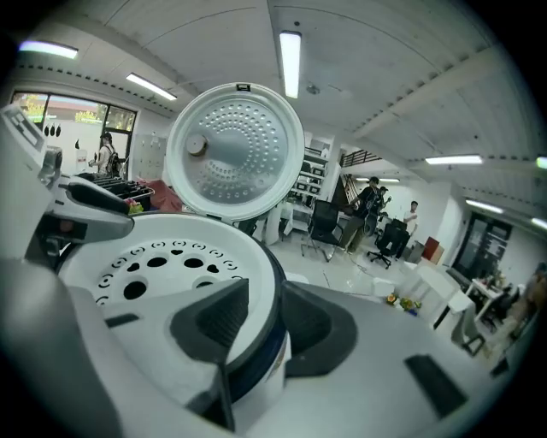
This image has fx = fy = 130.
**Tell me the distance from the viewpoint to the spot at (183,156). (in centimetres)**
21.8 cm

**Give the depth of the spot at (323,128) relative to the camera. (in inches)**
107.9 in

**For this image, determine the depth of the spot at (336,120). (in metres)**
2.368 m

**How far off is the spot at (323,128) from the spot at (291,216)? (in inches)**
97.6 in

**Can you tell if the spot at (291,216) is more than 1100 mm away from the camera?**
Yes

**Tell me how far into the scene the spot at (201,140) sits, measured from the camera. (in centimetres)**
20.5 cm

